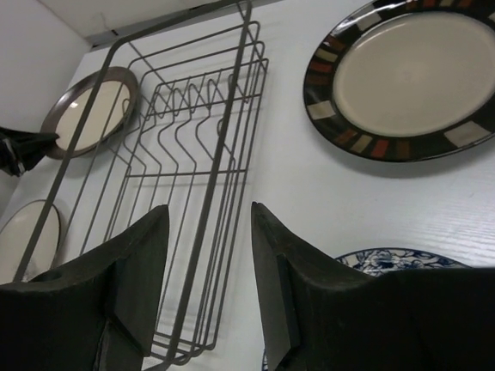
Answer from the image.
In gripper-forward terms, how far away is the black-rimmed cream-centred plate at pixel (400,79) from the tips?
Close to 8.7 inches.
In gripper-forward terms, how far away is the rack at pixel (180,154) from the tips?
Close to 10.0 inches.
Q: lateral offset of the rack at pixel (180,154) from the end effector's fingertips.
That's 2.1 inches left.
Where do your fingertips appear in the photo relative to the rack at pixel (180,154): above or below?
The fingertips appear below the rack at pixel (180,154) in the photo.
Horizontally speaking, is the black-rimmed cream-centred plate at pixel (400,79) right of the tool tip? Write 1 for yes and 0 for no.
1
